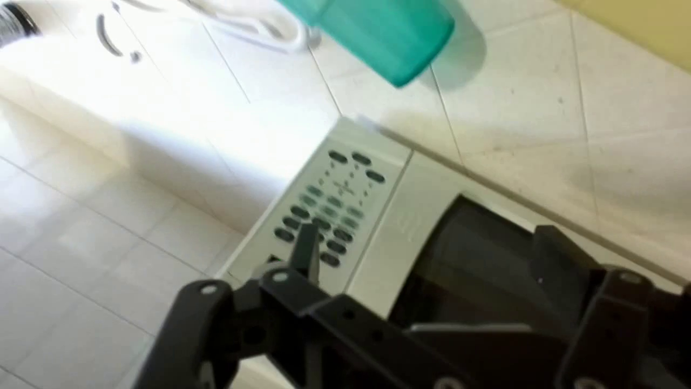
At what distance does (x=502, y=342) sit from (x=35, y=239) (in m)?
0.69

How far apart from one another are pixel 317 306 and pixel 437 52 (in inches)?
9.36

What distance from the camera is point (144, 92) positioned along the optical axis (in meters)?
0.55

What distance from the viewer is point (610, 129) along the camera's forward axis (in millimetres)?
332

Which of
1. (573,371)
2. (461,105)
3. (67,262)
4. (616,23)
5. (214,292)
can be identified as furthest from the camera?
(67,262)

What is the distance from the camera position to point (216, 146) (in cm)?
56.3

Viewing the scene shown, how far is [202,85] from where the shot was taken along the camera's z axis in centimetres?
49.0

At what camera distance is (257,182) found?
0.58m

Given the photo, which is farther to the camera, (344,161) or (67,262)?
(67,262)

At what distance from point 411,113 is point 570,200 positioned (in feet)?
0.59

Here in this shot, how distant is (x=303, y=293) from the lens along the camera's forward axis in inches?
4.23

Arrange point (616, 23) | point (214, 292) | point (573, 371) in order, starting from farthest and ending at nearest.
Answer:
point (616, 23) → point (214, 292) → point (573, 371)

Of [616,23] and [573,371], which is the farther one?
[616,23]

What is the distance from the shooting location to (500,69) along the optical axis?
335 mm

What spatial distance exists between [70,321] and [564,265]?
601 millimetres

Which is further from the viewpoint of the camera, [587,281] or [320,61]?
[320,61]

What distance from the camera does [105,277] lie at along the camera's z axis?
0.57 meters

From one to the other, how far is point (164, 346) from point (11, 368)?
558mm

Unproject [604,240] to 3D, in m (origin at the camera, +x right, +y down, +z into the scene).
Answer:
(0.261, 0.045, 0.406)

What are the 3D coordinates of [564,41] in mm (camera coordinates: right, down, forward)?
(165, -118, 303)

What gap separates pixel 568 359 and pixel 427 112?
33.6 cm

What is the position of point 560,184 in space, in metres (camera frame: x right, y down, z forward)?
(0.205, -0.011, 0.384)

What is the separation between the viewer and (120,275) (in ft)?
1.88
